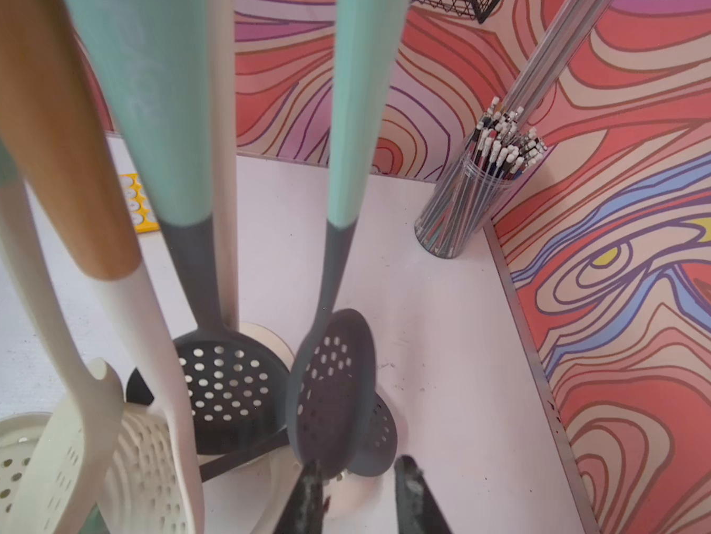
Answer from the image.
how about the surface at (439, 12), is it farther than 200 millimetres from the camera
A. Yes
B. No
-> A.
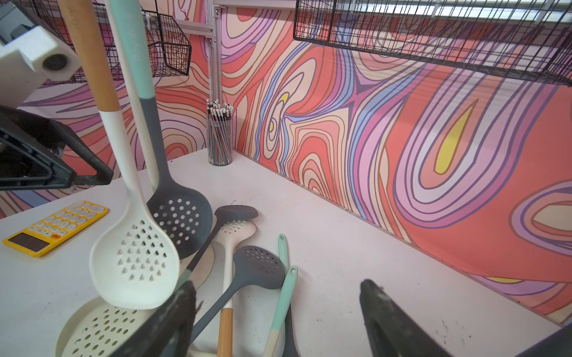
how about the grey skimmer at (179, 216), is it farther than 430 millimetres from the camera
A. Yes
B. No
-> B.
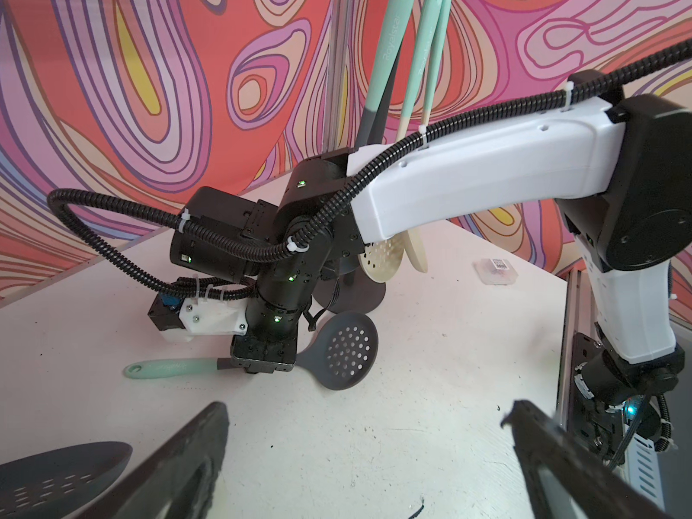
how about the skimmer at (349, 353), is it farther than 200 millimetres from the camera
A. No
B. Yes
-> B.
